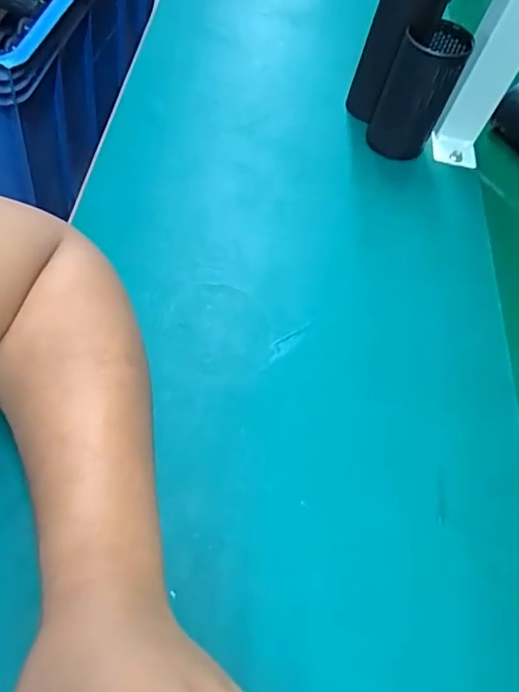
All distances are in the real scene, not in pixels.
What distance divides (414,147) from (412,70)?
0.255 ft

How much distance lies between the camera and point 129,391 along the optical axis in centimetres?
27.8

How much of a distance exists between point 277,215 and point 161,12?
0.330 metres

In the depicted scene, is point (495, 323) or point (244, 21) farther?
point (244, 21)

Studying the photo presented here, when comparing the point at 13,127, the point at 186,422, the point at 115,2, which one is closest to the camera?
the point at 186,422

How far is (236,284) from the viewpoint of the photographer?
1.387ft

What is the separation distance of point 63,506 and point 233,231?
0.287 metres

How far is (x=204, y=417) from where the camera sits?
0.360m

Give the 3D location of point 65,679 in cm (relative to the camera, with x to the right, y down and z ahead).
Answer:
(-6.1, 10.4, 16.9)

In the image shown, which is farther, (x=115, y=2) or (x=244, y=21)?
(x=115, y=2)

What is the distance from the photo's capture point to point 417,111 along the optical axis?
1.656 ft

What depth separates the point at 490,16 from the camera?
0.460 meters

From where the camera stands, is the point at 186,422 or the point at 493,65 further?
the point at 493,65

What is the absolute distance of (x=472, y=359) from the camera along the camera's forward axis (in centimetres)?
41.1

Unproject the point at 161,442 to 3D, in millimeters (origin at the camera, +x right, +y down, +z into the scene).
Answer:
(-63, 61, 343)

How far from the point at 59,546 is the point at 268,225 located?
0.322 metres

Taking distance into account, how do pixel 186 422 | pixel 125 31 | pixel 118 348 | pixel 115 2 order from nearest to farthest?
pixel 118 348
pixel 186 422
pixel 115 2
pixel 125 31

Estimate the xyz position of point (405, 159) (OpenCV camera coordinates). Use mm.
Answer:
(135, -177, 541)

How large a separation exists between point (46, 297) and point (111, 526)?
0.125 m

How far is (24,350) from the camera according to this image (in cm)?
27.0

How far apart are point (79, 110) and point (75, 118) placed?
0.044 ft

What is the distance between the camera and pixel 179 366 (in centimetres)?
37.8

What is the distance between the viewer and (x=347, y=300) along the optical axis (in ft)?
1.409
